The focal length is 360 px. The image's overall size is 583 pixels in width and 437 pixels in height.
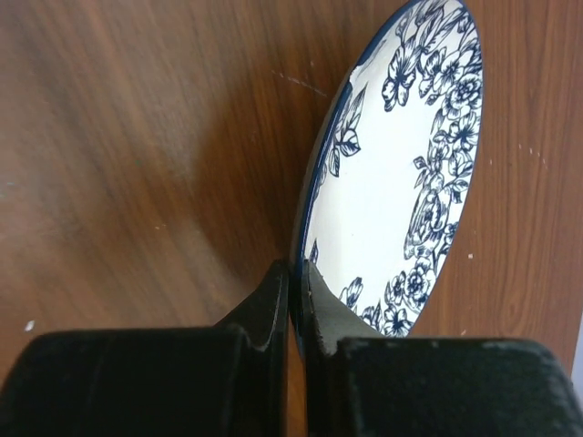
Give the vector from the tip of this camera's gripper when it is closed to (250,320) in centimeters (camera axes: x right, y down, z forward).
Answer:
(-1.0, 0.5, -6.5)

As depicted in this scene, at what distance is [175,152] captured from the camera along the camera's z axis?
186 mm

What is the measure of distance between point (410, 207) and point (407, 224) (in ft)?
0.04

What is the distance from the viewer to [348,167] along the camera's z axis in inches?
6.58

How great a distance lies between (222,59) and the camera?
0.601 ft

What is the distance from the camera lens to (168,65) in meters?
0.17

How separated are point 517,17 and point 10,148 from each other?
0.34 meters

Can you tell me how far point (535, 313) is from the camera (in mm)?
417

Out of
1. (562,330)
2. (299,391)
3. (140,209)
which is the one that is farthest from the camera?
(562,330)

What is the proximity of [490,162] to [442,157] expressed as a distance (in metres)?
0.08

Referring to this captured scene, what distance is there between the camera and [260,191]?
0.21 meters

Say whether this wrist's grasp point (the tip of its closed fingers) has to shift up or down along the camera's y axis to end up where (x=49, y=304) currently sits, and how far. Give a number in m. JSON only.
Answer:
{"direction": "down", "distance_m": 0.023}

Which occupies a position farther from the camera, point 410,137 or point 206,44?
point 410,137

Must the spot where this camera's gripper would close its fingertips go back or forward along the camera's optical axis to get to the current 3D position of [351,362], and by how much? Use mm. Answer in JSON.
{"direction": "back", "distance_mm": 115}

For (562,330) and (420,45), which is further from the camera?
(562,330)

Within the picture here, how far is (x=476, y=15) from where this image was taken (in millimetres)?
251

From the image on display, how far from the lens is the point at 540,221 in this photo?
1.199ft

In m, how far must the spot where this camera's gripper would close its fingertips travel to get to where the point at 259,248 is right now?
0.08

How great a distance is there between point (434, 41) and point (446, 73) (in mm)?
34

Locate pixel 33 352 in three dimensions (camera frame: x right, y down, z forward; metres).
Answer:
(-0.025, 0.012, 0.033)

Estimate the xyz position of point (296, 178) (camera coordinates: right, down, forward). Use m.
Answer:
(-0.001, -0.028, 0.222)

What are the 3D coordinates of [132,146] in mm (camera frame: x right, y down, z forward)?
(-82, -38, 176)

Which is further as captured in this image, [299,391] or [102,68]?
[299,391]

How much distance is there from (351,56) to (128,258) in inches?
6.80

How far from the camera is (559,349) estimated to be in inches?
18.83

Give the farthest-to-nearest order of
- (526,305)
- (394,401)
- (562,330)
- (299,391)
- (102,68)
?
1. (562,330)
2. (526,305)
3. (299,391)
4. (102,68)
5. (394,401)
